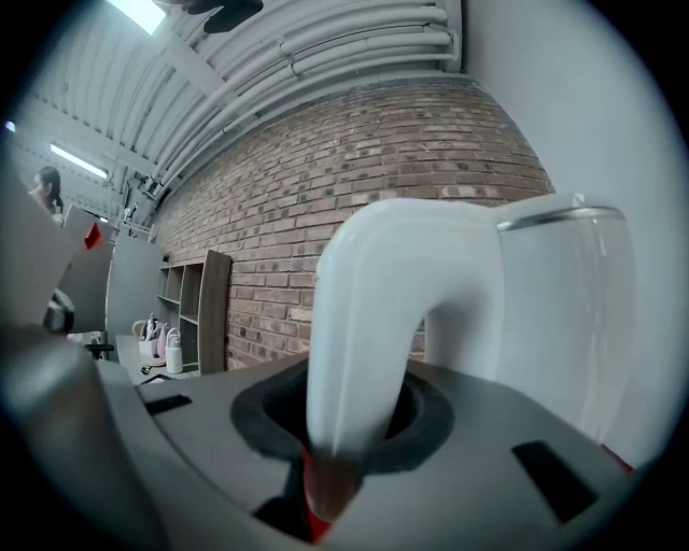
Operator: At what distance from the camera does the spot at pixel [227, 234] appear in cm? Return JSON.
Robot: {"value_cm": 78}
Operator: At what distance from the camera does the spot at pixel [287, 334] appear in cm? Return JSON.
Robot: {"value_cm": 55}
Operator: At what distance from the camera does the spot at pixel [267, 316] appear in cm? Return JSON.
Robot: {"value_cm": 59}
